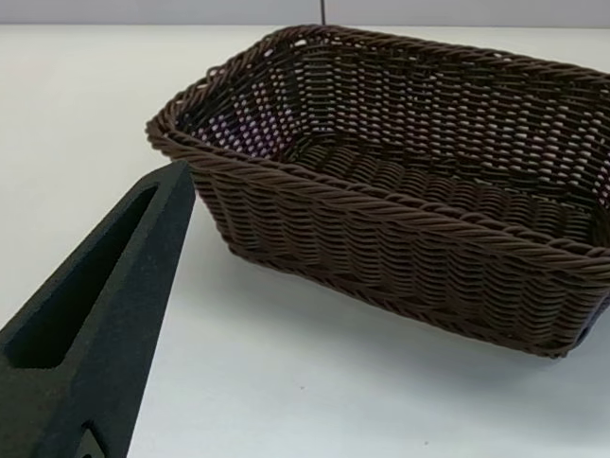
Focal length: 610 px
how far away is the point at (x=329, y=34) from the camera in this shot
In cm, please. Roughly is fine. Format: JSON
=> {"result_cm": 43}
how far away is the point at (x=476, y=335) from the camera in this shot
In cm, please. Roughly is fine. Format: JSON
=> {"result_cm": 31}
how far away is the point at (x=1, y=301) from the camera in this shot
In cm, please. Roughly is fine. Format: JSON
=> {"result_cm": 37}
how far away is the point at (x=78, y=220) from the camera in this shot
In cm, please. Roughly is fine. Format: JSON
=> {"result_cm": 42}
